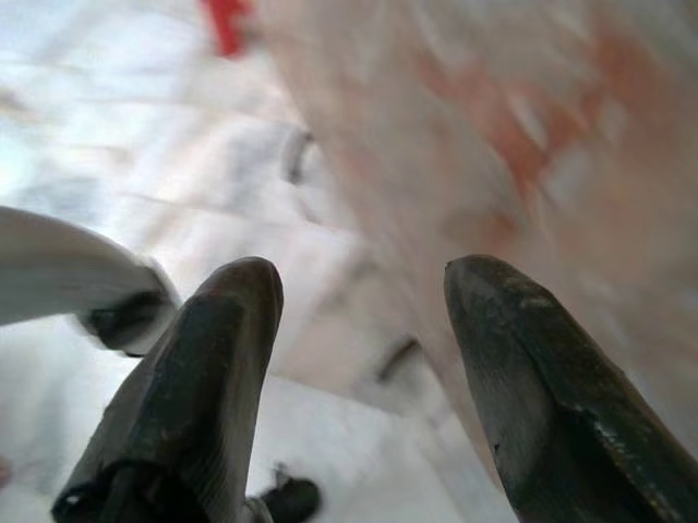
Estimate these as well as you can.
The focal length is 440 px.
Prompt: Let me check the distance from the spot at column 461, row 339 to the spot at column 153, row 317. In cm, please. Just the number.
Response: 36.1

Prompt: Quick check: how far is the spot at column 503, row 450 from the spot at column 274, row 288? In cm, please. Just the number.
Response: 5.9

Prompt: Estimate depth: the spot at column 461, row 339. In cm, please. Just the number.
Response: 9.3

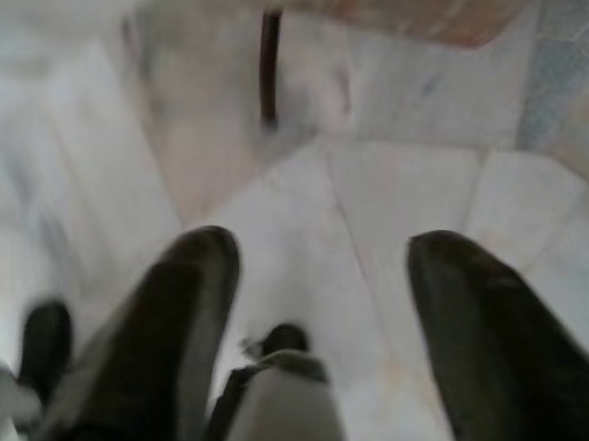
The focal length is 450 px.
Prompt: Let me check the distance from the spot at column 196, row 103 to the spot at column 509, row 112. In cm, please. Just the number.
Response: 46.1

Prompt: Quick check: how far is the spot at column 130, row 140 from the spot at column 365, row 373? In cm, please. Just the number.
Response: 48.1

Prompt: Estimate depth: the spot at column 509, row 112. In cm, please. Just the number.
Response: 65.6

